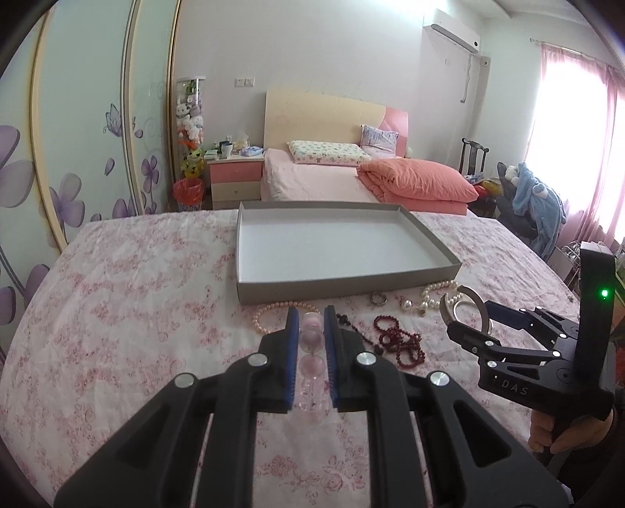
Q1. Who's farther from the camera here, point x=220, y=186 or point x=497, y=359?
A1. point x=220, y=186

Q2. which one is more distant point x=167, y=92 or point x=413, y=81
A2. point x=413, y=81

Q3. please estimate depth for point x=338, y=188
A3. 1.44 m

